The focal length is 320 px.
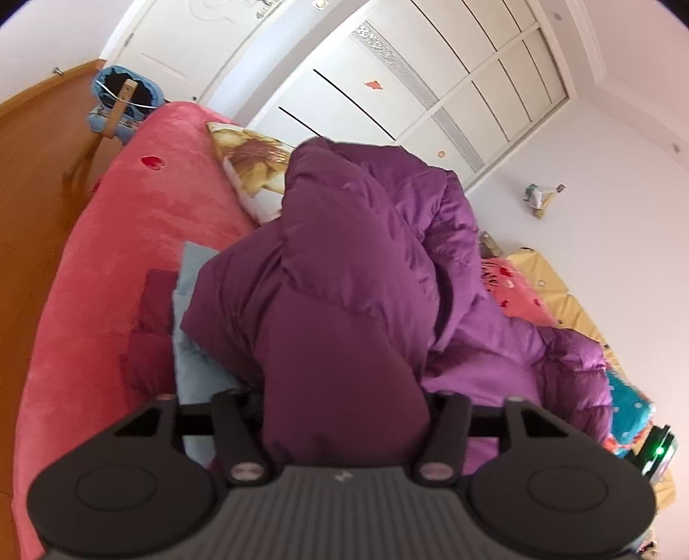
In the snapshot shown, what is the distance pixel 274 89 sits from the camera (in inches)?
55.83

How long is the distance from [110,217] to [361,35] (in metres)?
1.72

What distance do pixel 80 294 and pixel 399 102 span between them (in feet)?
6.40

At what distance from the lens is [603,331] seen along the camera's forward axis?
1.36 m

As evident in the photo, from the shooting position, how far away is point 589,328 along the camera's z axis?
1392 millimetres

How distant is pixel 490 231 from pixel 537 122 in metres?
1.10

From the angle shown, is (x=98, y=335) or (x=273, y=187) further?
(x=273, y=187)

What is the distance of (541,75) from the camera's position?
160.2cm

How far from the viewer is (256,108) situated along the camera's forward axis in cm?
150.0

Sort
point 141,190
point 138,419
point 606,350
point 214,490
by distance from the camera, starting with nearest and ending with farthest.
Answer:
point 214,490 → point 138,419 → point 141,190 → point 606,350

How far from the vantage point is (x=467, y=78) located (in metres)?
1.58

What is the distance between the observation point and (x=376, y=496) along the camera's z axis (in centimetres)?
5.4

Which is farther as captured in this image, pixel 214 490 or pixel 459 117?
pixel 459 117

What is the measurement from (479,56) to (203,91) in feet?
5.90

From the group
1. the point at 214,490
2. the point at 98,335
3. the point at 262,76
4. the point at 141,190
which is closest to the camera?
the point at 214,490

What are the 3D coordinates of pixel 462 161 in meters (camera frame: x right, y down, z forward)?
(0.861, -1.044, 2.063)

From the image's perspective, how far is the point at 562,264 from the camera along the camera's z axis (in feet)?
5.38

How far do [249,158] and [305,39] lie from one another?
1.67 meters

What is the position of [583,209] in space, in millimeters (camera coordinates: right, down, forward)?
(1578, -624, 1610)

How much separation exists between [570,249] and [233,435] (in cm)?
215.6

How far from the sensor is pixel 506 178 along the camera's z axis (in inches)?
80.70

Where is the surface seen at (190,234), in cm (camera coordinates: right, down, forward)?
(-17.8, -8.0, 33.3)

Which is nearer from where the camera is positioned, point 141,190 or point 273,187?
point 141,190
